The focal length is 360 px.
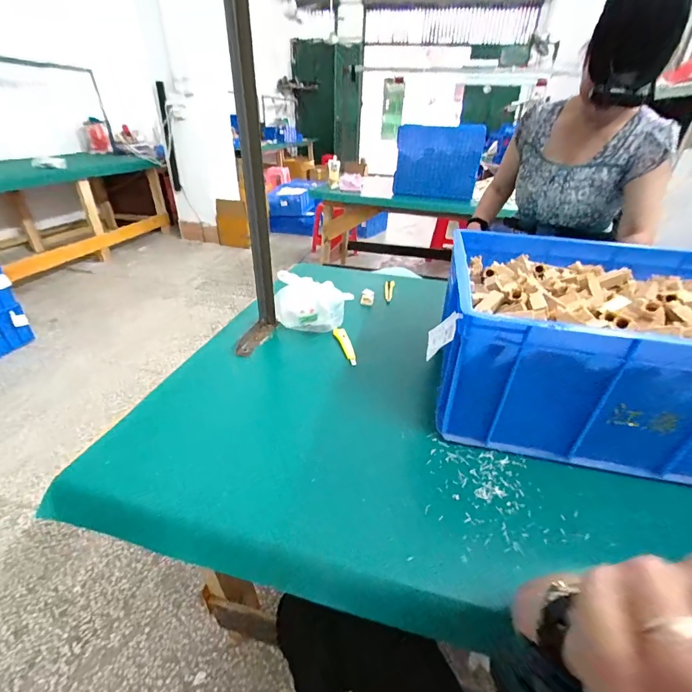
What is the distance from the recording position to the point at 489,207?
1.15m

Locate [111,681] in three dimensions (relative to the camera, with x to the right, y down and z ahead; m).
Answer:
(-0.560, 0.802, 0.856)

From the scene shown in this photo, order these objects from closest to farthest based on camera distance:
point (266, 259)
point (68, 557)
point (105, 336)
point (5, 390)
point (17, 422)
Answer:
point (266, 259) → point (68, 557) → point (17, 422) → point (5, 390) → point (105, 336)

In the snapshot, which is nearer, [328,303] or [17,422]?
[328,303]

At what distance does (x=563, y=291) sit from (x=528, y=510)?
0.35 metres

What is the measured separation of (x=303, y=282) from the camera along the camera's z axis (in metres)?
0.81

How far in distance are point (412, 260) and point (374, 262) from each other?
13.20 inches

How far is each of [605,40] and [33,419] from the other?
2197 mm

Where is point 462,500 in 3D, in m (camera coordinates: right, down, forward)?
(0.158, 0.210, 0.488)

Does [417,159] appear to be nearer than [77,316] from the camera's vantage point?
Yes

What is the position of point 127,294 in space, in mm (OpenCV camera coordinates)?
(-1502, -352, 2463)

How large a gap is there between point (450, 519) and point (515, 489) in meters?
0.11

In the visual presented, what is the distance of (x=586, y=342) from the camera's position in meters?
0.43

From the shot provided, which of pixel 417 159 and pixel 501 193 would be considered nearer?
pixel 501 193

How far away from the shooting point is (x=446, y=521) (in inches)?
18.16

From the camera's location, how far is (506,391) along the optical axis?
50.5 centimetres

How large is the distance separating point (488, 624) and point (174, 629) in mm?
944

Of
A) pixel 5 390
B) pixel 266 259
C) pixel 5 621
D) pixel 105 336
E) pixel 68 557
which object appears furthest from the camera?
pixel 105 336

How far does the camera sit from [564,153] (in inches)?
37.37

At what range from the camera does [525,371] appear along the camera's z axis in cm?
47.8

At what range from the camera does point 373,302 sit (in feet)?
3.14

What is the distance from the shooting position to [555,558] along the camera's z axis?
0.43 metres

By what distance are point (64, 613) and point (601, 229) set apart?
5.853 ft
